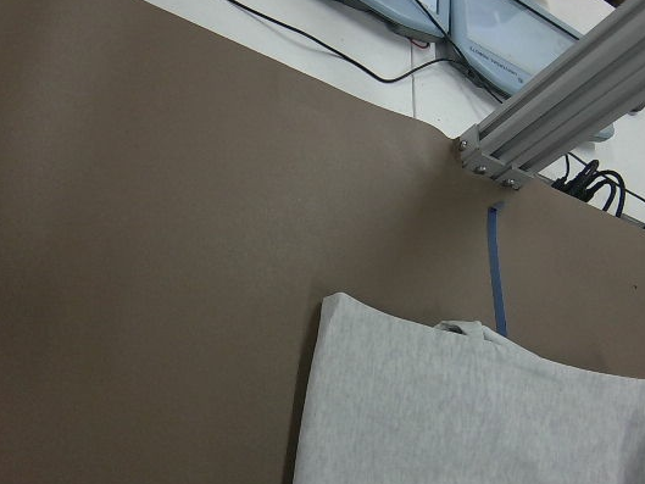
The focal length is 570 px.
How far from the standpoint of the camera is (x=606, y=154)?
33.22 inches

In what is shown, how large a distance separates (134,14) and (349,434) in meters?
0.296

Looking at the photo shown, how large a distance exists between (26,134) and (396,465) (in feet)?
0.890

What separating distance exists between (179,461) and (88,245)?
0.383 ft

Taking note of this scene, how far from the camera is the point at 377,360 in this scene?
1.137 ft

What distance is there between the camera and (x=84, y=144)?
12.51 inches

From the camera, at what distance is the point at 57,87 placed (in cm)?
32.4

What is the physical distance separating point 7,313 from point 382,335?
204 mm

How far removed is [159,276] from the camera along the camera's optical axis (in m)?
0.306

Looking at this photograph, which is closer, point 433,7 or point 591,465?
point 591,465

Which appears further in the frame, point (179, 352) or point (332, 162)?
point (332, 162)

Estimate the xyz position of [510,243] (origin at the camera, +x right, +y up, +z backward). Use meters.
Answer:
(0.156, -0.001, -0.466)

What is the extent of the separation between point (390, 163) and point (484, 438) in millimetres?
207

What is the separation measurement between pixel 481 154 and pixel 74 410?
1.114 feet

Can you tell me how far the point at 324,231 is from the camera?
0.375m

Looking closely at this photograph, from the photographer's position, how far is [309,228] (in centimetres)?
36.9

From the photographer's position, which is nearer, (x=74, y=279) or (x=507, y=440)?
(x=74, y=279)

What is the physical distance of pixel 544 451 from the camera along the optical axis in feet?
1.265

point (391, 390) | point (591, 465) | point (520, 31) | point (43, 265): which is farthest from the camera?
point (520, 31)

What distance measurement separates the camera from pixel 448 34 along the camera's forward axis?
0.708m

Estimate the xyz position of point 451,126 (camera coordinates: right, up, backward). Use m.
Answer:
(0.156, 0.139, -0.677)

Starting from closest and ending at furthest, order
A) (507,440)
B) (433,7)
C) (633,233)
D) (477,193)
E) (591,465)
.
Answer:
(507,440)
(591,465)
(477,193)
(633,233)
(433,7)

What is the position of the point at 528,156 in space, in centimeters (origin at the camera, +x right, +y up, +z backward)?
(16.7, 6.9, -45.3)
